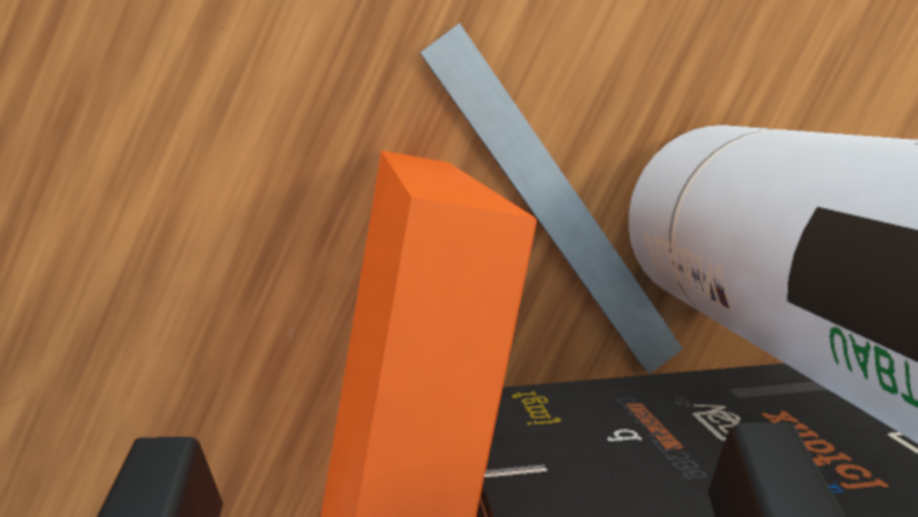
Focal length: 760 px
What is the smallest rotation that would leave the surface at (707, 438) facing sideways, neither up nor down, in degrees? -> 0
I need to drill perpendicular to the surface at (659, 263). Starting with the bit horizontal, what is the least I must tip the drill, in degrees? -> 0
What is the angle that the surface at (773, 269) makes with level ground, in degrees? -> 90
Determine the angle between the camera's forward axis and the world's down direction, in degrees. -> 14
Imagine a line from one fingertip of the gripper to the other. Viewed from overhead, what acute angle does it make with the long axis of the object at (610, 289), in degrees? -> 55
